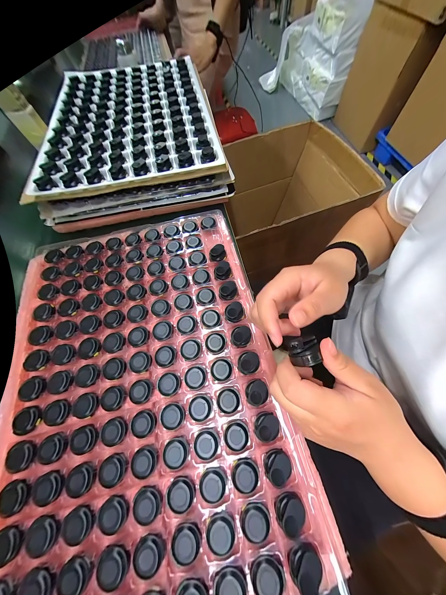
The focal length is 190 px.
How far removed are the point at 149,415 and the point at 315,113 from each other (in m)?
2.21

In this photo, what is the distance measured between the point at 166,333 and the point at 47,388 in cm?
17.0

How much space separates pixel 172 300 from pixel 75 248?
222 mm

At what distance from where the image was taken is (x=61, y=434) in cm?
23.0

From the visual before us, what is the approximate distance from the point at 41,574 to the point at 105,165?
1.794 feet

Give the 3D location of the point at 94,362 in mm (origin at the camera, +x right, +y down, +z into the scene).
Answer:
(-182, 92, 266)

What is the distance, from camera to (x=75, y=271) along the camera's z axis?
1.076 ft

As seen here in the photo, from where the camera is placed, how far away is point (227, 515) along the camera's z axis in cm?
19.5

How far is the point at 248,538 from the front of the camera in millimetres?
187

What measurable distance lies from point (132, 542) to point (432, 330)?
1.192 feet

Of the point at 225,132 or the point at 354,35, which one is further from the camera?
the point at 354,35

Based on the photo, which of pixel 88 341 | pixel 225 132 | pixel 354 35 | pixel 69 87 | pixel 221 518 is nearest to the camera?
pixel 221 518

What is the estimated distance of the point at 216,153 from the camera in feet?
1.16

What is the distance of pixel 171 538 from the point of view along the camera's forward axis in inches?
7.49

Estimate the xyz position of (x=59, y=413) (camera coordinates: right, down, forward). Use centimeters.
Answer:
(-20.8, 14.7, 23.9)

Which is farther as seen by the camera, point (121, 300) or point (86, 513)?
point (121, 300)

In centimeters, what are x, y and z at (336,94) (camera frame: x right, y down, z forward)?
(84.2, -150.6, 139.9)

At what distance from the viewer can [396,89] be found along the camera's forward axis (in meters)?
1.06

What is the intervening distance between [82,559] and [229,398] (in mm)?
204

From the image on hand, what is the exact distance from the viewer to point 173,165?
358 mm

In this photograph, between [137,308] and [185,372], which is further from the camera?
[137,308]

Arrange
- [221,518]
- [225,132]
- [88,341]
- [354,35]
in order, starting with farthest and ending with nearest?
1. [354,35]
2. [225,132]
3. [88,341]
4. [221,518]

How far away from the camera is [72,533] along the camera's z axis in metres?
0.19
